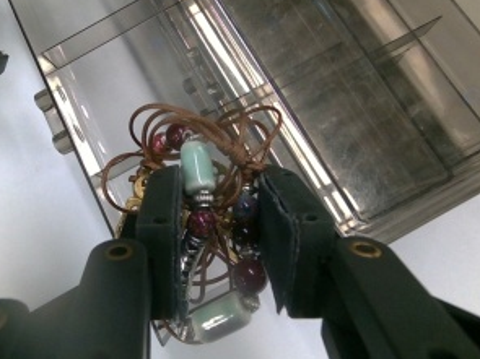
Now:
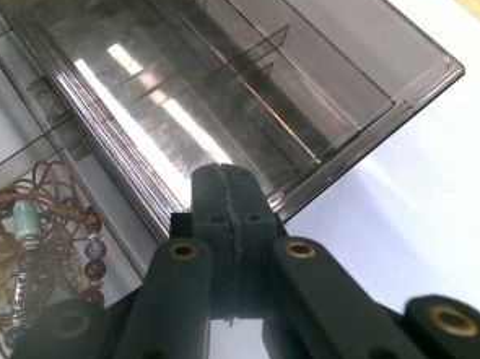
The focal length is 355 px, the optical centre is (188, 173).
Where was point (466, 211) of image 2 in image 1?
out of view
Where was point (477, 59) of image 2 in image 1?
out of view
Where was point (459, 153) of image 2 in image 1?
out of view
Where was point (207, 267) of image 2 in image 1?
on the gripper
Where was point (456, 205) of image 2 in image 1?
out of view
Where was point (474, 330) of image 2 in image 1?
on the gripper
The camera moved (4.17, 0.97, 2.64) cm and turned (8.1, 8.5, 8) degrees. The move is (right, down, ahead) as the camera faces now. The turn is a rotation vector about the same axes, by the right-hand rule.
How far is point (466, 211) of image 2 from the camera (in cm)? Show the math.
In image 1: out of view, so can't triangulate
Estimated depth ~ 22.2 cm
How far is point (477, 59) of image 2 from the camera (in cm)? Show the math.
In image 1: out of view, so can't triangulate
Estimated depth ~ 26.1 cm
